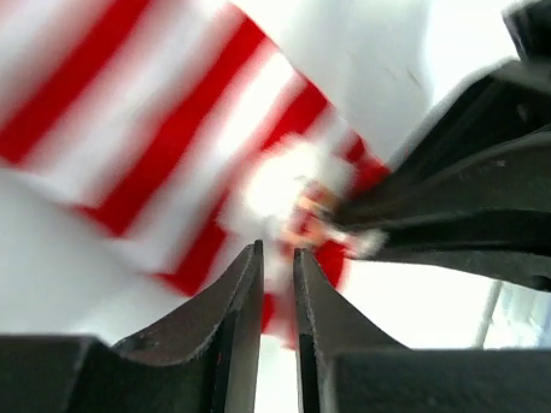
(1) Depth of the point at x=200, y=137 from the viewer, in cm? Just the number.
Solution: 15.3
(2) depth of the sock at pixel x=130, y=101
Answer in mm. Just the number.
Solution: 140
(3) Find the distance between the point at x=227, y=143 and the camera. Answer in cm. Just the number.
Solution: 15.7
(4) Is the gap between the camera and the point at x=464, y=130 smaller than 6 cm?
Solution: No.
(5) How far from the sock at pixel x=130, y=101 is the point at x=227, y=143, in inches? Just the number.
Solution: 1.3
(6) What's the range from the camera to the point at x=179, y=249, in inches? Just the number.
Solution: 6.1
